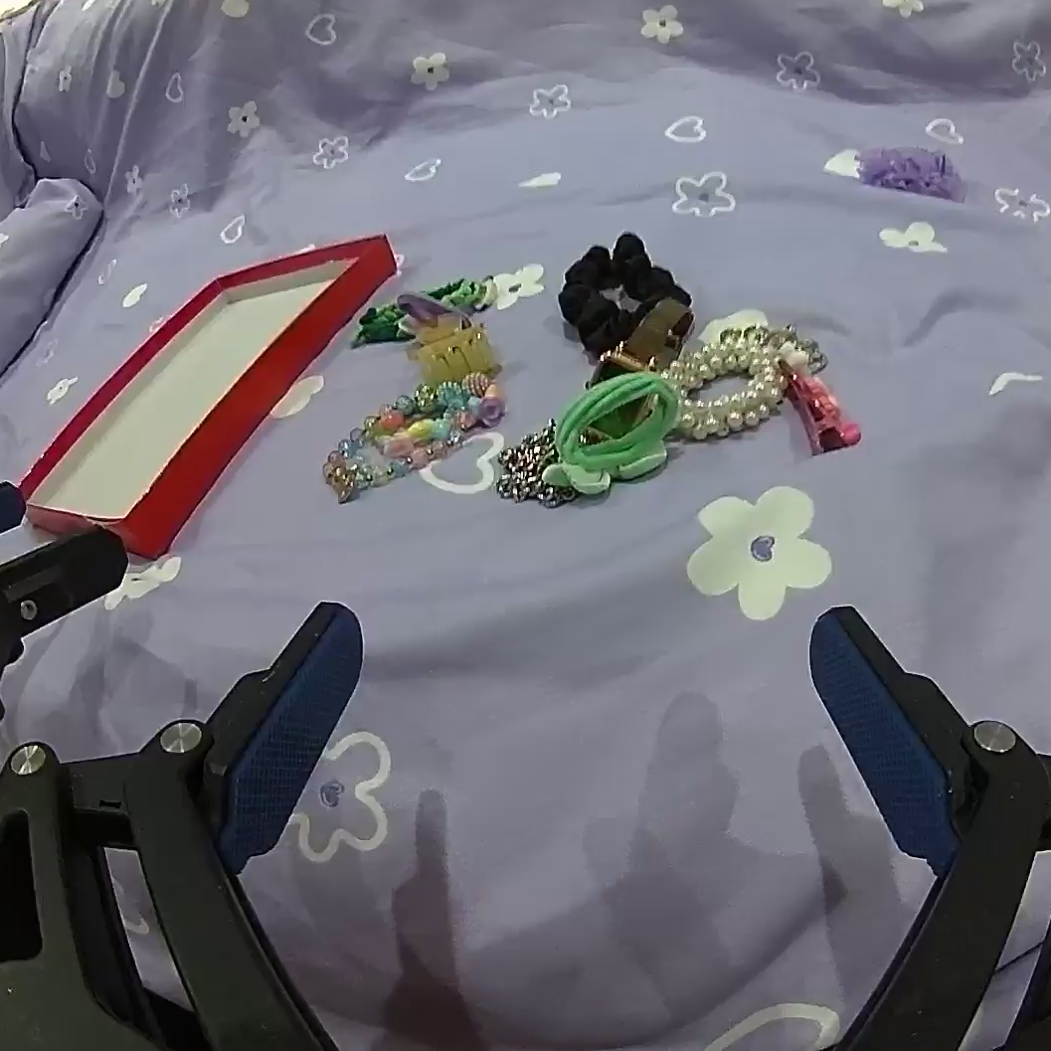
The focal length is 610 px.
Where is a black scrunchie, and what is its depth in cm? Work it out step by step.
Position in the image: (626, 267)
Edge pixels: (565, 319), (658, 266)
Apparent size = √((658 - 565)² + (319 - 266)²) = 107 px
Physical size ≈ 5.5 cm
Depth = focal length · physical size / apparent size = 610 · 5.5 / 107 = 31.4 cm
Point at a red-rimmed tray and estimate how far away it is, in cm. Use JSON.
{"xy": [173, 416], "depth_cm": 35.7}
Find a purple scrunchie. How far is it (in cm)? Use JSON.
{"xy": [925, 173], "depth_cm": 33.3}
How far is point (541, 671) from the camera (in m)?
0.156
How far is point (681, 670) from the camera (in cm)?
15.3
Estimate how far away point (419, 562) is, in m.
0.207
